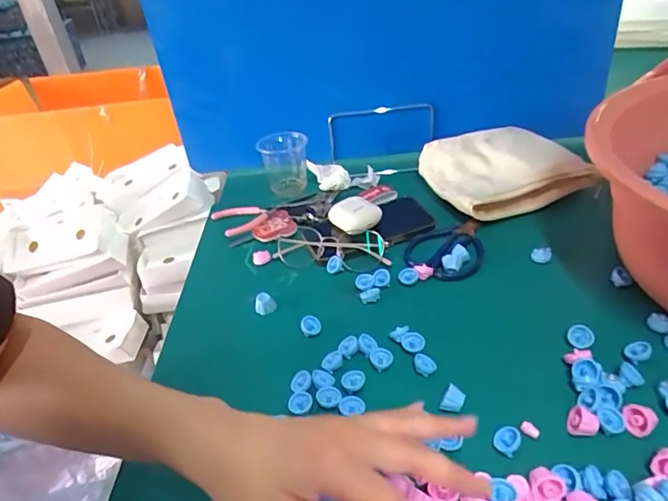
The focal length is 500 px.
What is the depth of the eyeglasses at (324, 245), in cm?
54.7
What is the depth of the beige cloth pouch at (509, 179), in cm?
61.0
